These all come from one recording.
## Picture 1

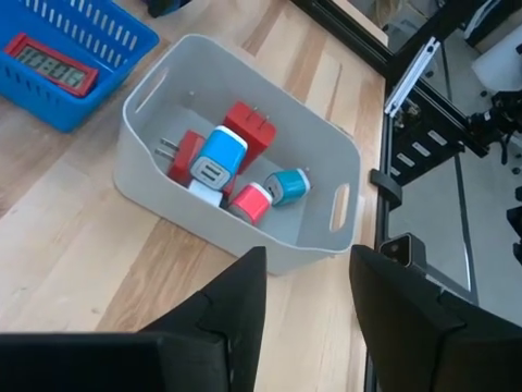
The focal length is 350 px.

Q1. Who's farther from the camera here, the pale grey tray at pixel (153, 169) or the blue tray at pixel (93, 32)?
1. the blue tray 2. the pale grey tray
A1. 1

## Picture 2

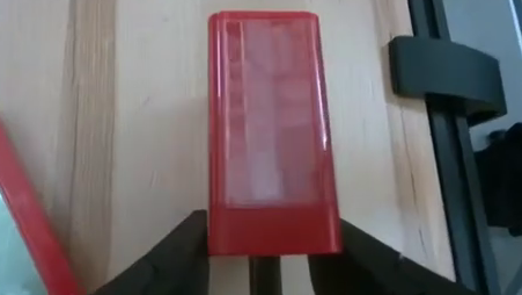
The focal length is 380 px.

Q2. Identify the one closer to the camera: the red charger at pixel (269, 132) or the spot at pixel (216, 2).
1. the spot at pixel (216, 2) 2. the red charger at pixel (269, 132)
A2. 2

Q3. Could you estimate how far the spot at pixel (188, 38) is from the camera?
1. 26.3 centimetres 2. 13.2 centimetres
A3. 2

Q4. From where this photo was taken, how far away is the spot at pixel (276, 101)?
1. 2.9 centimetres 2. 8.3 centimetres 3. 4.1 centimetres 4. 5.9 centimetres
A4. 2

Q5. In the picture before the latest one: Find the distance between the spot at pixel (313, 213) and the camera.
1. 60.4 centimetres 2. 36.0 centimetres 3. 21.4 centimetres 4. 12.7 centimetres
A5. 2

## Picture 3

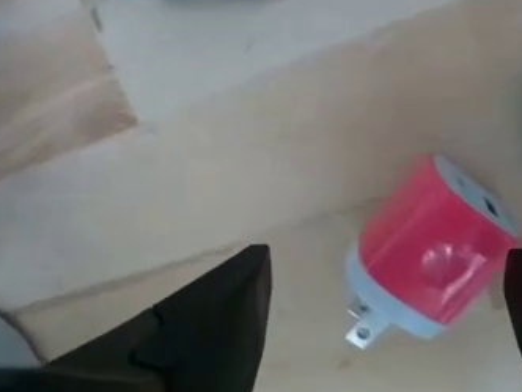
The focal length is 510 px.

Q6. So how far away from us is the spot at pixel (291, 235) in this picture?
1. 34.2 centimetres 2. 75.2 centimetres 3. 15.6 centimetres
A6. 3

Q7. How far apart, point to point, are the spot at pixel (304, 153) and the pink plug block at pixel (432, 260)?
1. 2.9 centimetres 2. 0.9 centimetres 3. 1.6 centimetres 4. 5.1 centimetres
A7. 4

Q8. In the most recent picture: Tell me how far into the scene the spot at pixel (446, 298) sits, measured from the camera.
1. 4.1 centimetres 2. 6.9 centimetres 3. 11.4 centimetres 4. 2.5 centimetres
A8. 3

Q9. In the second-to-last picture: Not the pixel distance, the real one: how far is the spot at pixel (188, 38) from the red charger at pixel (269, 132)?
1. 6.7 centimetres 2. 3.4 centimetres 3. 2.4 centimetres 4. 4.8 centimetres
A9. 1

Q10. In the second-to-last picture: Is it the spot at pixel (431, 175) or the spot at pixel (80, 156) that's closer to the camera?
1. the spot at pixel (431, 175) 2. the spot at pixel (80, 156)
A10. 2

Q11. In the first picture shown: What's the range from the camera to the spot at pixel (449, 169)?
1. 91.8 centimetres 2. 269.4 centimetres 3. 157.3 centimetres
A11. 2

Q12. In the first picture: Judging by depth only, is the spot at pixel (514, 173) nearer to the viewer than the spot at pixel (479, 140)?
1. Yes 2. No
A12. 2

